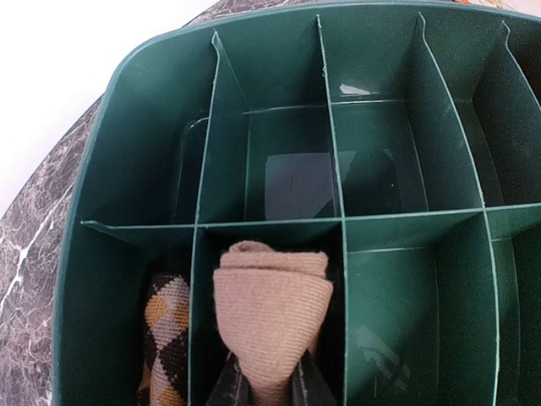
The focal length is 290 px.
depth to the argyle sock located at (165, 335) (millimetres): 120
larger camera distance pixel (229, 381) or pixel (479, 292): pixel (479, 292)
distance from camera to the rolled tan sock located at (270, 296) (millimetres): 76
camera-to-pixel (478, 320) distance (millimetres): 90
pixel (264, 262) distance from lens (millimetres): 81
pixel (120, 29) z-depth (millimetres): 262
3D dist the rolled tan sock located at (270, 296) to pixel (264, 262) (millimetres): 10
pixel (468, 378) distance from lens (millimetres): 90
